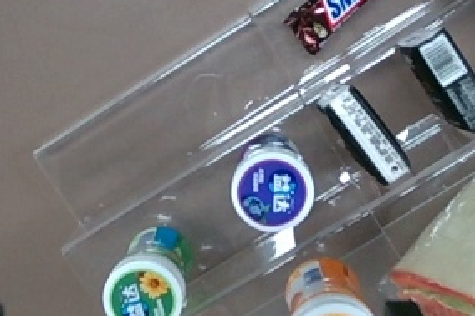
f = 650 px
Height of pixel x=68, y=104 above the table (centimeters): 0.0
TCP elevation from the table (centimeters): 43.7
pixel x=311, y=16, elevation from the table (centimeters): 4.3
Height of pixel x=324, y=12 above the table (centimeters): 4.5
